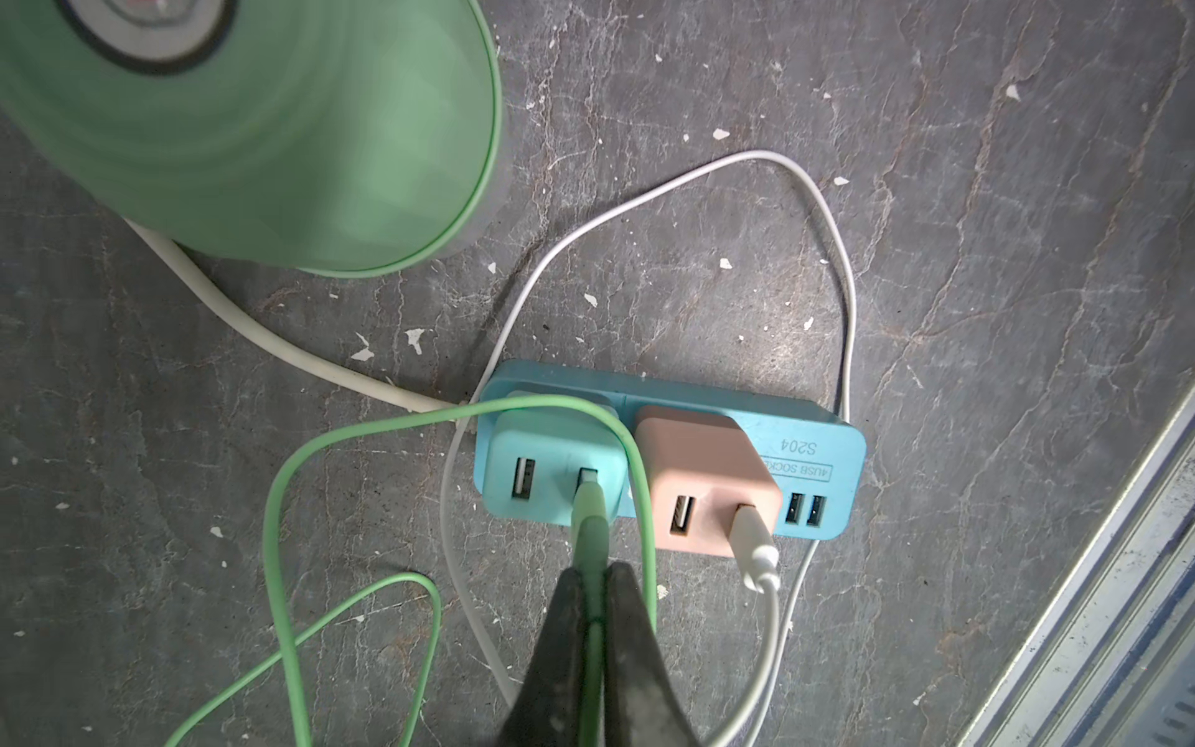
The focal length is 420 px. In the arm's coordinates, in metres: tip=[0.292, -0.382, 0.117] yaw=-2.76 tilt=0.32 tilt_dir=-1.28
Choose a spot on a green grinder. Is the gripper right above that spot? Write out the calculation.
Green grinder: pixel (284, 131)
Where the gripper would land: (597, 593)
Offset right in the picture ≈ -0.054 m
Offset up in the picture ≈ 0.090 m
Picture right, in the arm's axes = (cos(yaw), sin(yaw)) = (cos(-2.76), sin(-2.76)) = (-0.928, -0.372)
Picture up, in the arm's axes = (-sin(yaw), cos(yaw)) = (0.372, -0.928)
Move = offset right × picture right + offset up × picture up = -0.054 × (-0.928, -0.372) + 0.090 × (0.372, -0.928) = (0.084, -0.063) m
Goal = tip + move = (0.292, -0.382) + (0.084, -0.063) = (0.376, -0.445) m
Length of the move = √(0.084² + (-0.063)²) = 0.105 m
Lined up (within 0.02 m)? 0.105 ≥ 0.02, so no
